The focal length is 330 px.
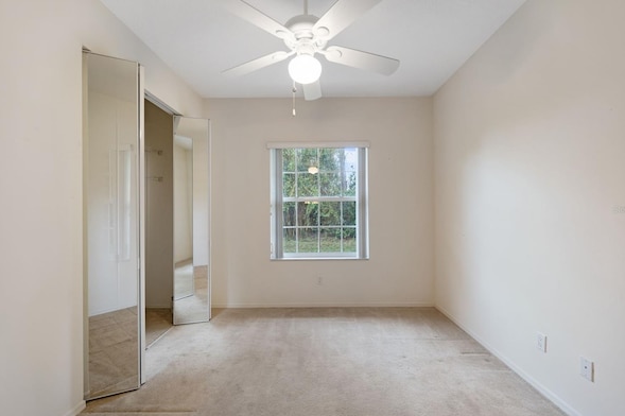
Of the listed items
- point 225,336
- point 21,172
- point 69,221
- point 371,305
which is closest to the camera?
point 21,172

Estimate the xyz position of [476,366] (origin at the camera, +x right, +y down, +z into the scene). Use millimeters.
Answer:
(1232, 1189, 2436)

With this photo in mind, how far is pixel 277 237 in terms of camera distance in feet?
13.7

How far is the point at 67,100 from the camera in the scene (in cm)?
182

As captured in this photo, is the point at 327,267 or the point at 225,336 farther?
the point at 327,267

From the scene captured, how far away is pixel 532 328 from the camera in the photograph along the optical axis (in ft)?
7.11

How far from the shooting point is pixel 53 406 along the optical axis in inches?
68.1

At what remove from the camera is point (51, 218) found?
67.5 inches

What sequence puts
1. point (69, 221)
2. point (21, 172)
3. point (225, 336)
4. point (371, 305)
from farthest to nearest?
point (371, 305), point (225, 336), point (69, 221), point (21, 172)

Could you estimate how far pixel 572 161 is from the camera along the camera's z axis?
1817mm

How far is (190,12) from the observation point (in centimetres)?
224

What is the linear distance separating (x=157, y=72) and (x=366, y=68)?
193 centimetres

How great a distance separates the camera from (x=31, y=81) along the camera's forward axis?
160cm

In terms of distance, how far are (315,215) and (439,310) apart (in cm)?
186

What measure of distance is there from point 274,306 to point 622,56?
3.66 meters

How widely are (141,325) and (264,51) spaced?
7.74 feet

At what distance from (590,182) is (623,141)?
248 mm

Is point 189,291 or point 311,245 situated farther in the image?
point 311,245

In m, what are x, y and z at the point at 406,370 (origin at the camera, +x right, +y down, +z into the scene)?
(0.69, 1.19, 2.38)

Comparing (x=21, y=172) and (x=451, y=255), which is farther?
(x=451, y=255)

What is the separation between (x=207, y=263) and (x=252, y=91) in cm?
203

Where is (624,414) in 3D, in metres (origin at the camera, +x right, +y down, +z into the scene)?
(1.46, 0.97, 1.52)

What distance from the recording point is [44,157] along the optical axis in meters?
1.67
